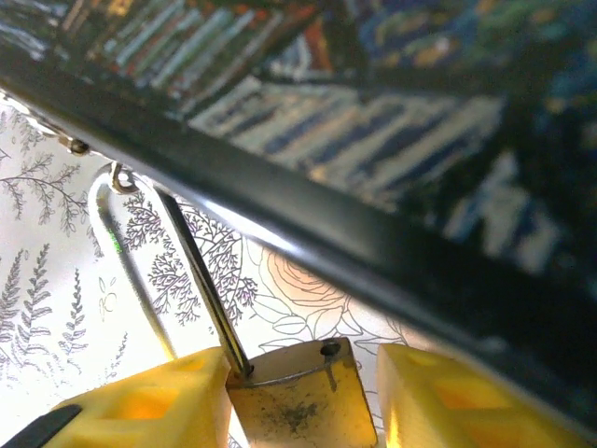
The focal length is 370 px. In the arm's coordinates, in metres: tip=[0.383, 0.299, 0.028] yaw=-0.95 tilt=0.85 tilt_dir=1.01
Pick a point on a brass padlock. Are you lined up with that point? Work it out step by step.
Brass padlock: at (298, 402)
Going straight down, the gripper lands at: (305, 362)
Gap right in the picture ≈ 0.004 m
Gap up in the picture ≈ -0.008 m
Picture right, in the arm's axes = (cos(yaw), sin(yaw)) = (cos(-0.95), sin(-0.95)) = (0.582, -0.813)
Picture up, in the arm's axes = (-sin(yaw), cos(yaw)) = (0.813, 0.582)
Move = gap right × picture right + gap up × picture up = 0.004 × (0.582, -0.813) + (-0.008) × (0.813, 0.582) = (-0.004, -0.008) m
Target = tip + move = (0.383, 0.299) + (-0.004, -0.008) = (0.379, 0.291) m
Distance to move = √((-0.004)² + (-0.008)²) = 0.009 m
Lined up (within 0.02 m)? 0.009 < 0.02, so yes
